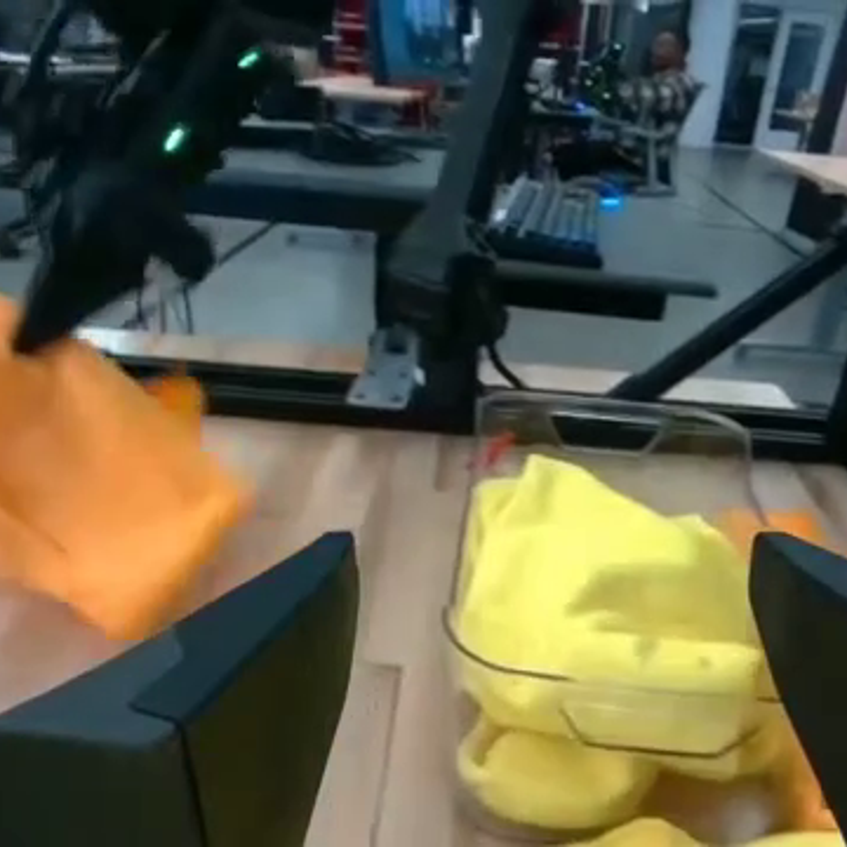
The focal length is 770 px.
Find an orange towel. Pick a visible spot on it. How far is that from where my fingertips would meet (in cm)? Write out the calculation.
Where the fingertips would meet: at (559, 563), depth ≈ 11.0 cm
Orange towel: at (62, 490), depth ≈ 40.7 cm
Ahead = object depth - fingertip depth = 40.7 - 11.0 = 29.7 cm
Right of the fingertips ≈ -23.9 cm
Down from the fingertips ≈ 1.3 cm
Straight-line distance = √(ahead² + right² + down²) = √(29.7² + (-23.9)² + 1.3²) = 38.1 cm
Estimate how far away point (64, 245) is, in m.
0.367
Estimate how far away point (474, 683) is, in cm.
29.4
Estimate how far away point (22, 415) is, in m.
0.396
